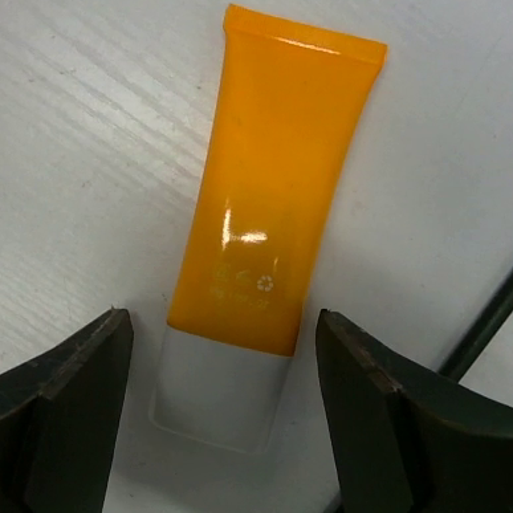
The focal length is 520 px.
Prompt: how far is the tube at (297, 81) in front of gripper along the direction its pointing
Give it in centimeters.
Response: 4.1 cm.

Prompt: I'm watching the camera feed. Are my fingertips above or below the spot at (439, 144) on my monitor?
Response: Below.

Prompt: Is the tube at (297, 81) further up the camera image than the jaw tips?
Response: Yes.

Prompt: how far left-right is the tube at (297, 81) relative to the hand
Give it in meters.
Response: Right 0.020 m.

